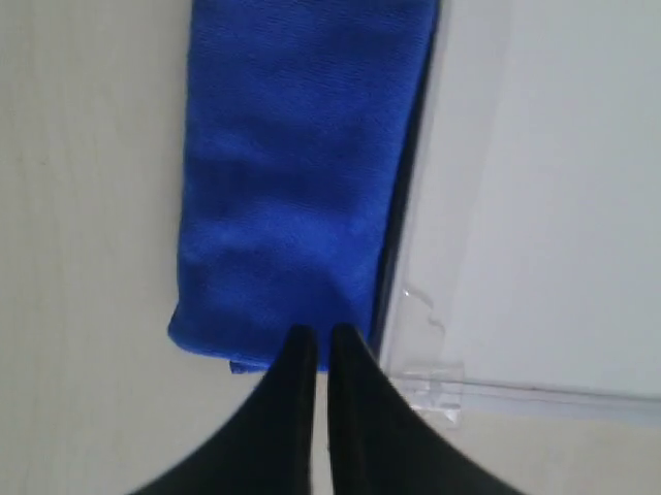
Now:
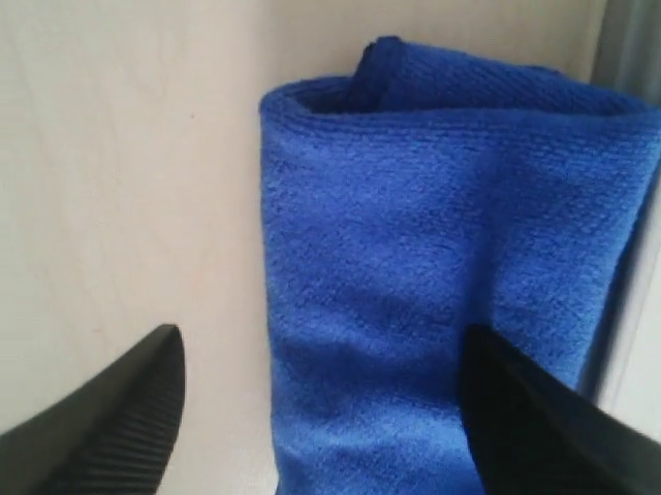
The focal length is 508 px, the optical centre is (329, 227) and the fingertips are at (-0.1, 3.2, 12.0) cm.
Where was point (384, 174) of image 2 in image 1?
[272, 21]
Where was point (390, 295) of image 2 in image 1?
[272, 118]
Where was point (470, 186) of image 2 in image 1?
[326, 36]
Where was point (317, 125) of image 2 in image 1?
out of view
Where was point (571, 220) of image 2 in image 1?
[383, 61]
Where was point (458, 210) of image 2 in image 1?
[317, 53]
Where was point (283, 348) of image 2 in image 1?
[193, 164]
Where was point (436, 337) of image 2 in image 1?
[302, 153]
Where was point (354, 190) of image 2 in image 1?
[252, 32]
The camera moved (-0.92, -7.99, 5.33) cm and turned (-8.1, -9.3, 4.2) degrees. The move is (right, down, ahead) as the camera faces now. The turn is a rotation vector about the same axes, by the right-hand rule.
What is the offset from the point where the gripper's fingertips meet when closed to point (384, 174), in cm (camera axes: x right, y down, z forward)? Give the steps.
Match in image 1: (272, 21)
Lens distortion: small
Without the rotation = (272, 21) rotated by (8.1, 9.3, -4.2) degrees = (335, -64)
Disparity in y = -64 - 174 = -238 px
Pixels from centre = -64 - 227 = -291 px
Depth = (focal length * move down - pixels from centre * move ahead) / disparity = (508 * (-7.99) - (-291) * 5.33) / (-238) = (-4058.92 - (-1551.03)) / (-238) = -2507.89 / (-238) = 10.5 cm
Right of the camera = (x - centre x) * depth / focal length = (384 - 329) * 10.5 / 508 = 1.1 cm
Down from the camera = (y - centre y) * depth / focal length = (174 - 227) * 10.5 / 508 = -1.1 cm
From the fingertips = (right, down, depth) - fingertips = (1.1, -1.1, 10.5) - (-0.1, 3.2, 12.0) = (1.2, -4.3, -1.5) cm
Would the fingertips close on that exact spot? no
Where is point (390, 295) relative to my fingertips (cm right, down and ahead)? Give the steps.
Match in image 1: (272, 118)
Lens distortion: small
Without the rotation = (272, 118) rotated by (8.1, 9.3, -4.2) degrees = (343, 43)
Disparity in y = 43 - 295 = -252 px
Pixels from centre = 43 - 227 = -184 px
Depth = (focal length * move down - pixels from centre * move ahead) / disparity = (508 * (-7.99) - (-184) * 5.33) / (-252) = (-4058.92 - (-980.72)) / (-252) = -3078.2 / (-252) = 12.2 cm
Right of the camera = (x - centre x) * depth / focal length = (390 - 329) * 12.2 / 508 = 1.5 cm
Down from the camera = (y - centre y) * depth / focal length = (295 - 227) * 12.2 / 508 = 1.6 cm
From the fingertips = (right, down, depth) - fingertips = (1.5, 1.6, 12.2) - (-0.1, 3.2, 12.0) = (1.6, -1.6, 0.2) cm
Would the fingertips close on that exact spot? maybe
